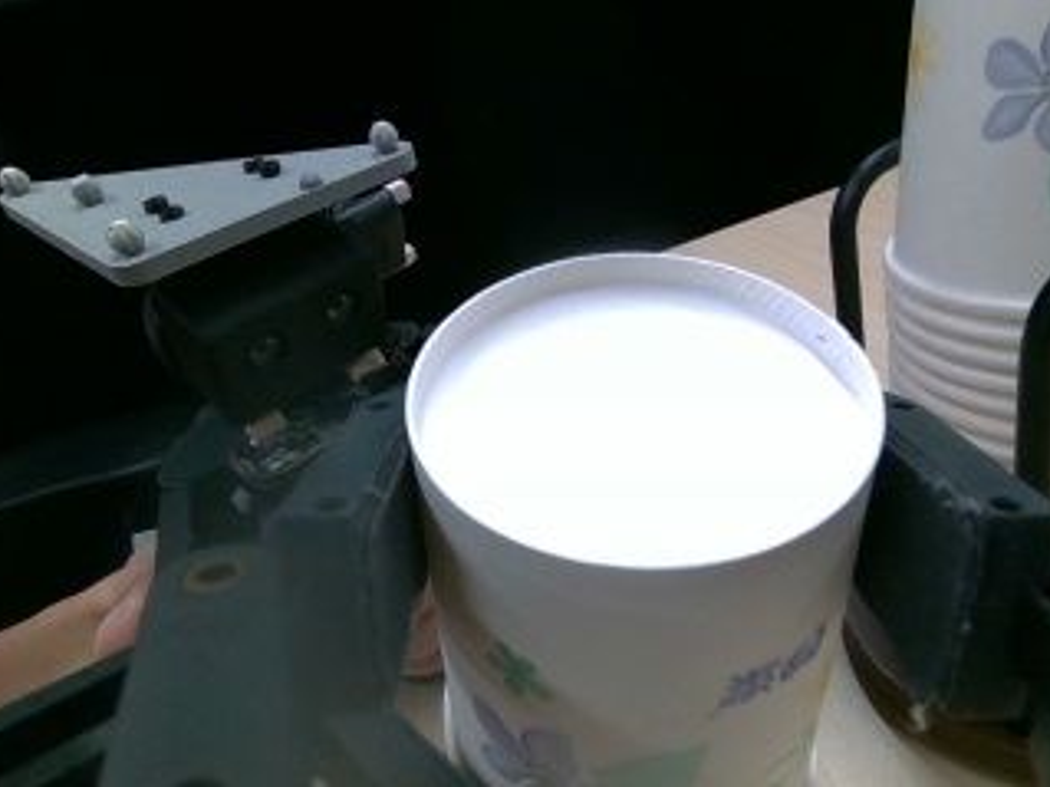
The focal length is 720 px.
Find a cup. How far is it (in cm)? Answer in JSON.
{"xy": [643, 400], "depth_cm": 8.5}
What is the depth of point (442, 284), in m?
1.05
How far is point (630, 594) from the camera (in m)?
0.07
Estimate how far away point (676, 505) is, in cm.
7.3
